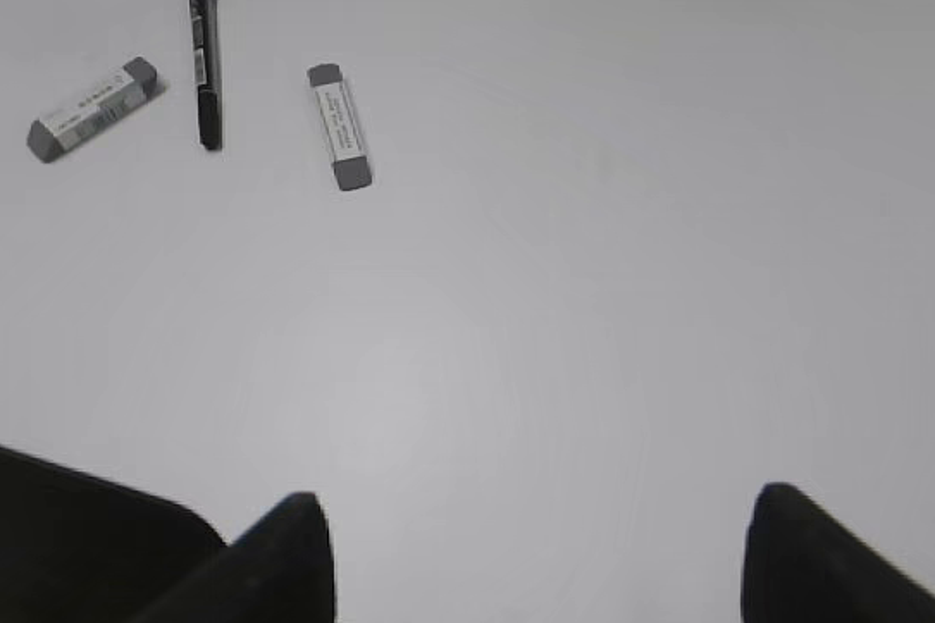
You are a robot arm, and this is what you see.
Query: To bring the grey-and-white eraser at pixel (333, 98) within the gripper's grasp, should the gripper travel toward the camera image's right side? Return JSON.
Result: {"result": "no"}
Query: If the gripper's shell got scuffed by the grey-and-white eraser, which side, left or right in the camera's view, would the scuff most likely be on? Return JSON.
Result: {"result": "left"}
